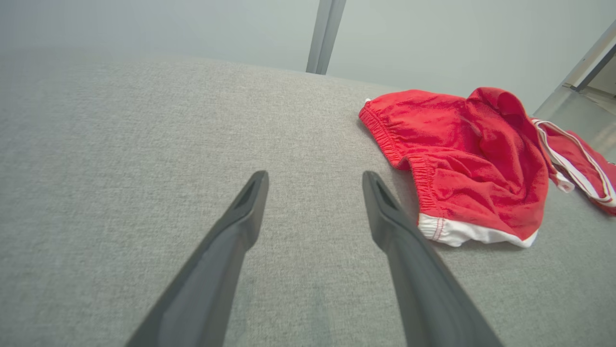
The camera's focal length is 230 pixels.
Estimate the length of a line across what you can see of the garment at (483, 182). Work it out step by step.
Physical size ≈ 17.8 cm
Endpoints: (435, 93), (516, 244)
Apparent size = sqrt((516 - 435)^2 + (244 - 93)^2) = 171 px
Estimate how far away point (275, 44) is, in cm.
65.4
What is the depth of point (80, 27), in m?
0.55
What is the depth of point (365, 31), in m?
0.68
